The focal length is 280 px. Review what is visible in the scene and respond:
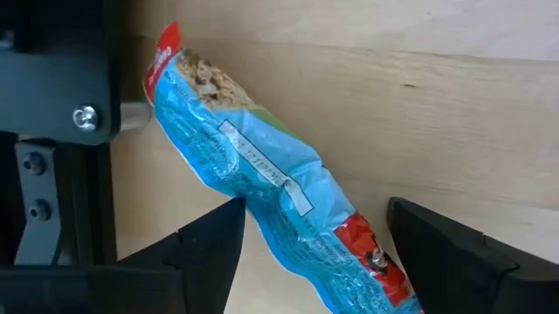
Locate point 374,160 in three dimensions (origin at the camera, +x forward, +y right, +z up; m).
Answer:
(0.110, 0.036, 0.000)

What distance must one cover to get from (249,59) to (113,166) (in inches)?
3.43

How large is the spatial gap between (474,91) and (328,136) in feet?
0.172

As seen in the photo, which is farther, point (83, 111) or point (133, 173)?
point (133, 173)

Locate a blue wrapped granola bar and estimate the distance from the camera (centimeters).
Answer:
(261,188), 9.4 centimeters

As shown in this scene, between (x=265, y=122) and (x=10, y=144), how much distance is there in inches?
5.07

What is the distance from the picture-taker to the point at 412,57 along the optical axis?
0.324 ft

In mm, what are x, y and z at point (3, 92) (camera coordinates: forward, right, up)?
(109, -108, 26)

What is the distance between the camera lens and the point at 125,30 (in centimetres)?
12.3

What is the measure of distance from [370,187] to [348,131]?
0.024m

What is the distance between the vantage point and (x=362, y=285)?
0.299 feet

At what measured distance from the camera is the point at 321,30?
0.104m

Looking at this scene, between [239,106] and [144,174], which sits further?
[144,174]

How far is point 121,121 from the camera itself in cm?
11.3

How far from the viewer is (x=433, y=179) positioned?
0.347 feet

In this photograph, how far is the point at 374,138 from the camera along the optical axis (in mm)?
108

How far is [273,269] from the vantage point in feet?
0.430

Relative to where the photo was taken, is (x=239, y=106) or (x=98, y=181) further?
(x=98, y=181)
